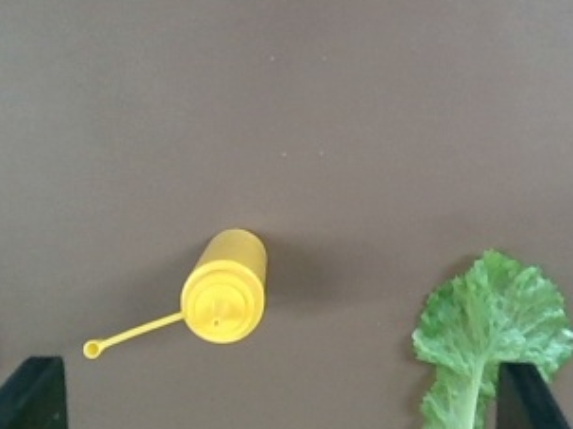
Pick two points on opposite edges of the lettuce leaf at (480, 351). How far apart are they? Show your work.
Physical size ≈ 14.8 cm
Edge pixels: (423, 428), (541, 272)
Apparent size = √((541 - 423)² + (428 - 272)²) = 196 px
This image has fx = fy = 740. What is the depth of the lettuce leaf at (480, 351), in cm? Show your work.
Depth = focal length × physical size / apparent size = 740 × 14.8 / 196 = 55.9 cm
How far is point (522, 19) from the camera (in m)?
0.58
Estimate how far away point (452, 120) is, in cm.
57.5
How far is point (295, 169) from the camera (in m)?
0.57
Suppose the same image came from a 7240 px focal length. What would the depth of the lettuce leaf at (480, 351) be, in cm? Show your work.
Depth = focal length × physical size / apparent size = 7240 × 14.8 / 196 = 546.7 cm
